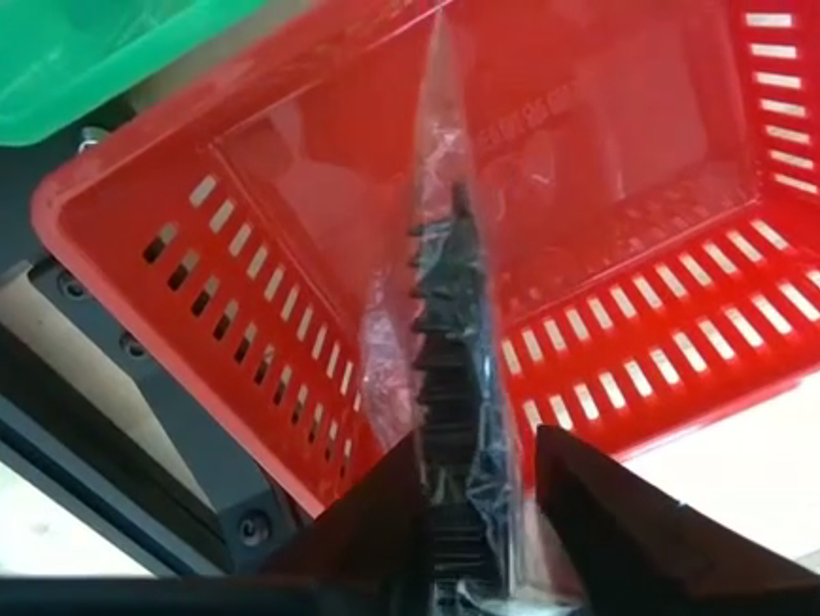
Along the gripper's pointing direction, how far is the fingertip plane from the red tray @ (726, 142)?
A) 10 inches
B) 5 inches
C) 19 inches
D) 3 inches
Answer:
D)
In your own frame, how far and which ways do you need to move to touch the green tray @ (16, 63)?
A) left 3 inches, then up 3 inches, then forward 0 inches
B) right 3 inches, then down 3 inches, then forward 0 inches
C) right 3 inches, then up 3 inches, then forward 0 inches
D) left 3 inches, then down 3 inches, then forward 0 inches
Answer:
A)
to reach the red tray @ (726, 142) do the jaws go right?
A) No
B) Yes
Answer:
B)
